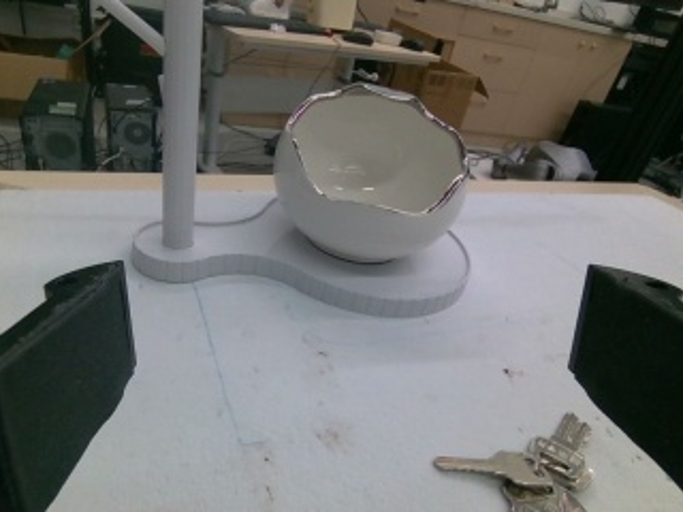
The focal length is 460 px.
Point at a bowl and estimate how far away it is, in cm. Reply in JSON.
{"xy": [370, 158], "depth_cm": 36.9}
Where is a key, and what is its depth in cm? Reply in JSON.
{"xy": [513, 466], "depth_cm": 21.6}
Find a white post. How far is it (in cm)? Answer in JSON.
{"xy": [184, 20], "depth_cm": 23.7}
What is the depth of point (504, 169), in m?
2.543
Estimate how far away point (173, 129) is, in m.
0.266
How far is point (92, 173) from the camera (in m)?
0.445
